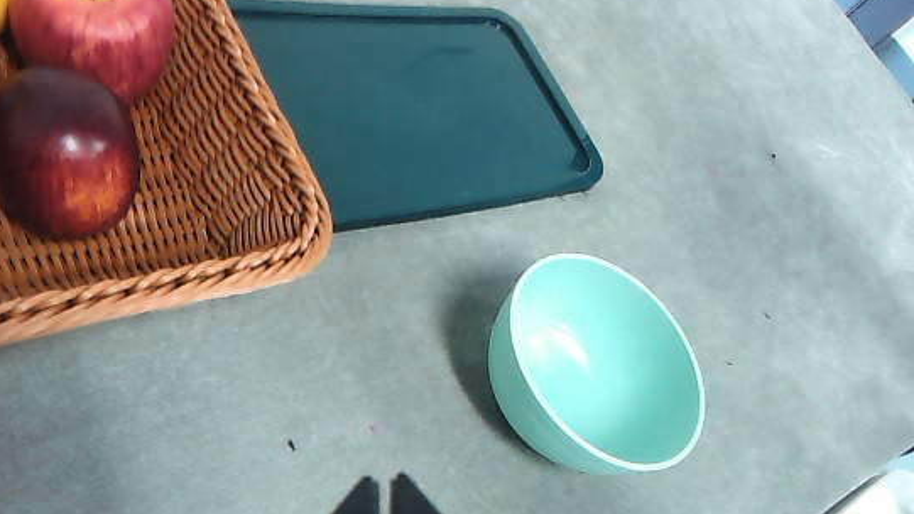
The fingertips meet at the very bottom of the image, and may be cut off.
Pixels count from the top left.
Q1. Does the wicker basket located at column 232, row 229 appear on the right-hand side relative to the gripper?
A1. no

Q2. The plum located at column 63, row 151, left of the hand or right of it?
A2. Left, that's it.

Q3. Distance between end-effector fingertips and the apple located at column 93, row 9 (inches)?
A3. roughly 11.2 in

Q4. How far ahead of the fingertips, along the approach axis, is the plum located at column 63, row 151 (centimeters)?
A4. The plum located at column 63, row 151 is 19.0 cm ahead.

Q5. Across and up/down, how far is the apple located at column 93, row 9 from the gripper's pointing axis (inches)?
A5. You'd move 4.9 in left and 3.1 in up.

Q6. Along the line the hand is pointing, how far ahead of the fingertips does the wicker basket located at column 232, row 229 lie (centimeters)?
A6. That'd be 25.1 cm.

